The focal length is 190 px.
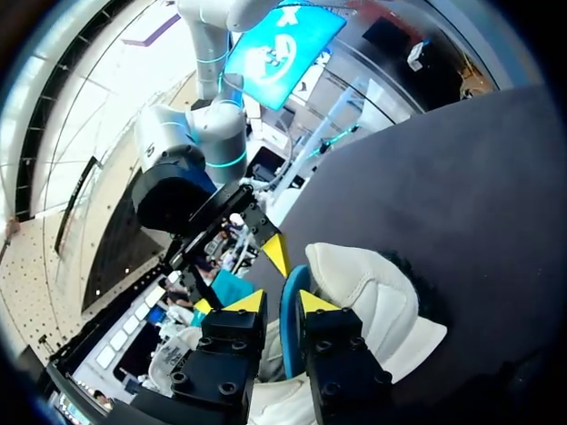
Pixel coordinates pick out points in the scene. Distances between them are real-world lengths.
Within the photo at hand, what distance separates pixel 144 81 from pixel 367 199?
546.0 cm

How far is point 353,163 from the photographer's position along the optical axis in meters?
0.513

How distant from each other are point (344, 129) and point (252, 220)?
4.211m

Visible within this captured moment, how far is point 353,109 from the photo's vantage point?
8.515 feet

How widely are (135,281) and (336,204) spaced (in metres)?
7.448

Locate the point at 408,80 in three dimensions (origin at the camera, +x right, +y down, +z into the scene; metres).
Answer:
(1.120, -1.198, 1.142)

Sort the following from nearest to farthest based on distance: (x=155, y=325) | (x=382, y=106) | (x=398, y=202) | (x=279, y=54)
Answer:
1. (x=398, y=202)
2. (x=279, y=54)
3. (x=382, y=106)
4. (x=155, y=325)

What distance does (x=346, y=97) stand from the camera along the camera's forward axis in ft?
6.683

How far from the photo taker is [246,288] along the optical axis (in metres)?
0.643

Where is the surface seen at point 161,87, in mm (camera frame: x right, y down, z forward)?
(-3230, -3360, 3533)

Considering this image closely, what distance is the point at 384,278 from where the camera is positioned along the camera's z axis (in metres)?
0.099

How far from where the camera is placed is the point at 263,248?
17.5cm

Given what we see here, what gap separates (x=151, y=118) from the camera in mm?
237

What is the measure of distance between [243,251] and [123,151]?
15.381 ft

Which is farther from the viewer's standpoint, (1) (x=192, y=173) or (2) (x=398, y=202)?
(2) (x=398, y=202)

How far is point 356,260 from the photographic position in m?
0.106

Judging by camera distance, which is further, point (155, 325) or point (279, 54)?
point (155, 325)

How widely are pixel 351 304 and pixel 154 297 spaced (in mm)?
7026

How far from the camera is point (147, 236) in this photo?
5.454 m

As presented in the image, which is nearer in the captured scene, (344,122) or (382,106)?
(382,106)

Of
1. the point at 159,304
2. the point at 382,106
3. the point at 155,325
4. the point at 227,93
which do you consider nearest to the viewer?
the point at 227,93

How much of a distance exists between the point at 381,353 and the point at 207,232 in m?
0.201

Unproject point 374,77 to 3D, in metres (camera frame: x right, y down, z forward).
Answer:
(0.824, -1.226, 1.277)
